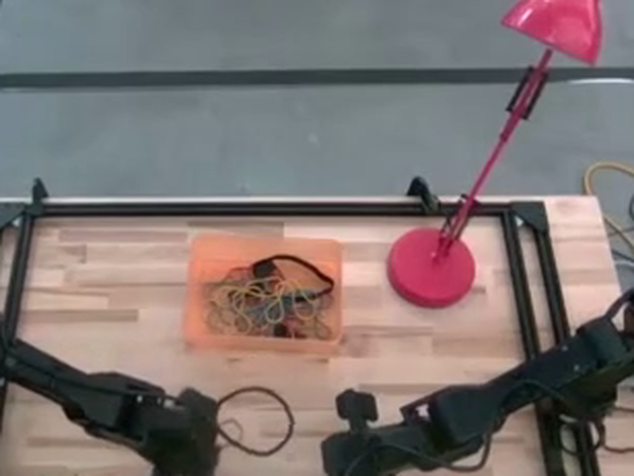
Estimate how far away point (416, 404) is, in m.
0.79
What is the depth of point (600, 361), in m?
0.66
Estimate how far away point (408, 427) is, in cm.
78.3
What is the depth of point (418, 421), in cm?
78.0
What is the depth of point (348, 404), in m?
0.91
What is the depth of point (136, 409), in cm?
83.2
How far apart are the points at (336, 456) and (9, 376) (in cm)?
40.9
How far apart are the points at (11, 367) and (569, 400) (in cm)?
73.0
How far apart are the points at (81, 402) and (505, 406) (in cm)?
48.3
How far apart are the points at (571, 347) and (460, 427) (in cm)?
15.1
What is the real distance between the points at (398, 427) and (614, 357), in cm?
25.0
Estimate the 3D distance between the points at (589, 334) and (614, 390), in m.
0.26
